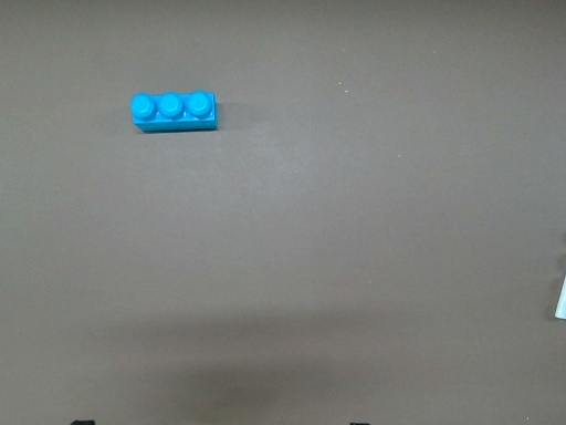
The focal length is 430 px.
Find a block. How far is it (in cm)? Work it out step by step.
Location: (173, 111)
Edges: (132, 113), (217, 109)
Span in the image = √((217 - 132)² + (113 - 109)²) = 85 px
Actual span ≈ 9.5 cm
Distance from the camera = focal length × actual span / span in the image = 430 × 9.5 / 85 = 48.1 cm
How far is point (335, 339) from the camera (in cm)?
55.1
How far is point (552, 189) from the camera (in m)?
0.530
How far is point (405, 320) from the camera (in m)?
0.548
